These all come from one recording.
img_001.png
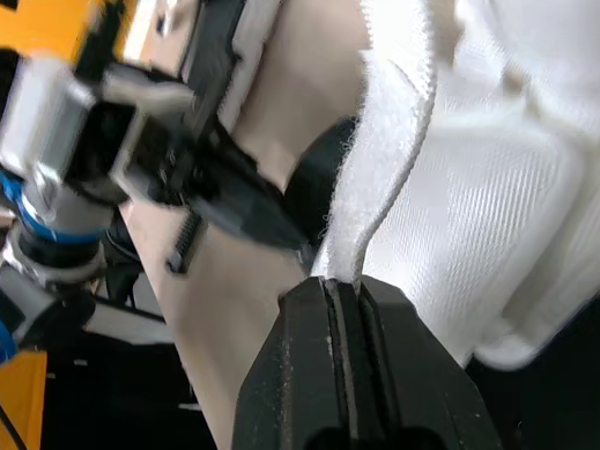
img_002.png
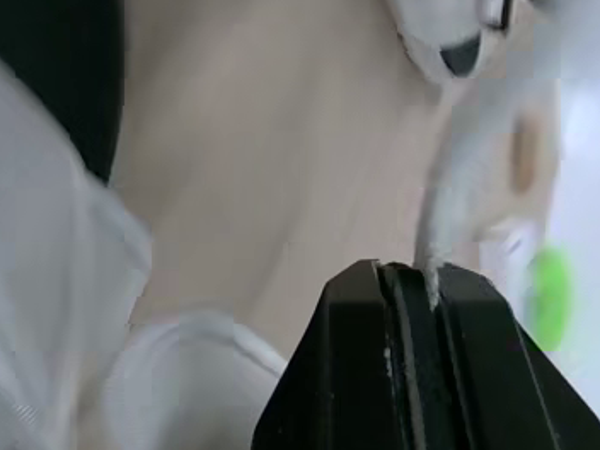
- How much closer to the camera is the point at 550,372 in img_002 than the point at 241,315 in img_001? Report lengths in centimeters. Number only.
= 23.3
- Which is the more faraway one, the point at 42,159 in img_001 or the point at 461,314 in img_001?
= point at 42,159 in img_001
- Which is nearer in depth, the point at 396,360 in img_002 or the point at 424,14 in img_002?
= point at 396,360 in img_002
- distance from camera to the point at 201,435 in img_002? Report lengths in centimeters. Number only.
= 9.9
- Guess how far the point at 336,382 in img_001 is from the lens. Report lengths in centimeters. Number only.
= 6.0
